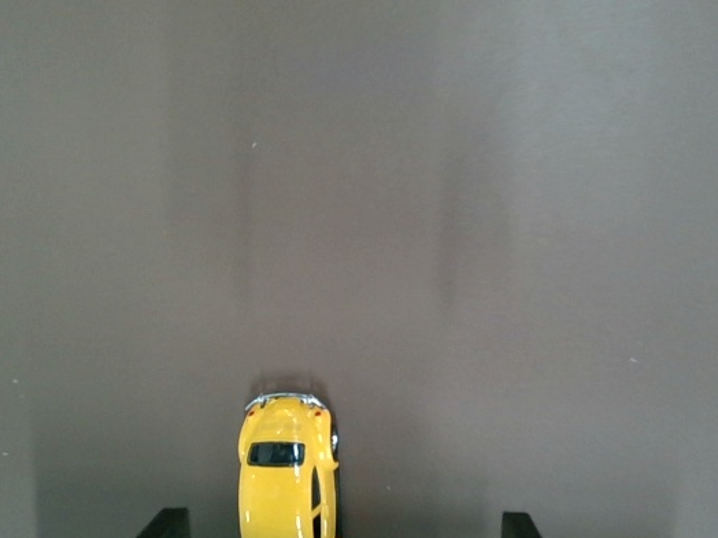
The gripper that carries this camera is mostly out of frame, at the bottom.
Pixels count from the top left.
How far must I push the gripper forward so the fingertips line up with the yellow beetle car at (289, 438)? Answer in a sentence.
Moving straight along its axis, the tool tip reaches the level of the yellow beetle car at (289, 438) after 78 millimeters.
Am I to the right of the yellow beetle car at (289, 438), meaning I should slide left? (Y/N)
Y
